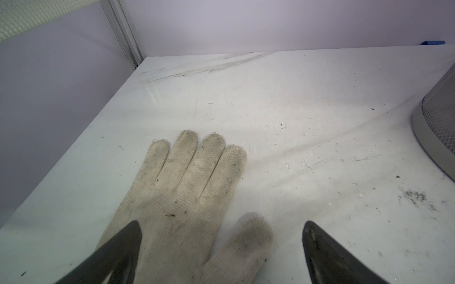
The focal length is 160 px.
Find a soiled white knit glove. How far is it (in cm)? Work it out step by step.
Position in the image: (179, 195)
Opposite edges: (132, 185), (266, 257)
Size in the image = sqrt((266 - 132)**2 + (257 - 185)**2) = 152 px
True size ~ 14.7 cm
Distance = focal length * true size / size in the image = 160 * 14.7 / 152 = 15.5 cm
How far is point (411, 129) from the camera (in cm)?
19.6
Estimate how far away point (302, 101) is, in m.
0.246
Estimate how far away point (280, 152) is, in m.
0.191
